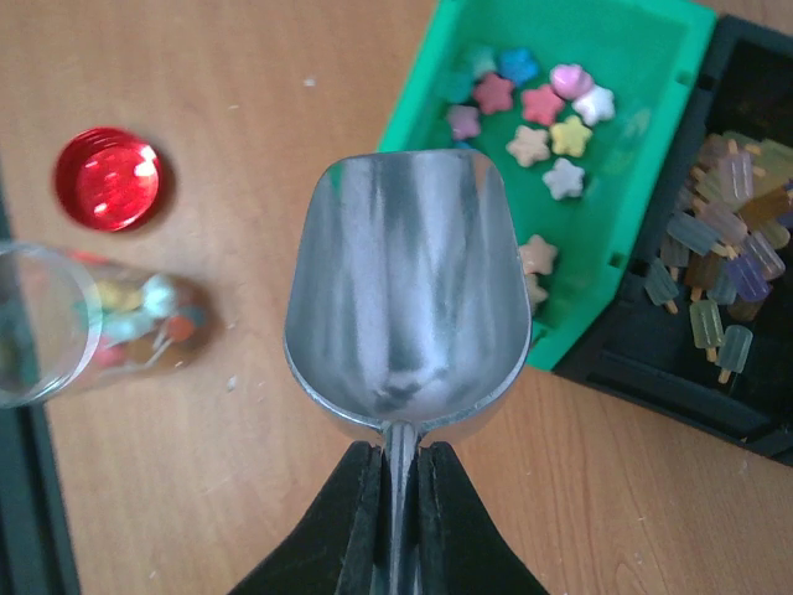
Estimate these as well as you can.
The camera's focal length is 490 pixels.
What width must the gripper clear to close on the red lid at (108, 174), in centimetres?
6.4 cm
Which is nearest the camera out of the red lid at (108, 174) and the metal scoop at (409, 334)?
the metal scoop
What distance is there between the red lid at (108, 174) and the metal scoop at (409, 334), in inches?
10.7 in
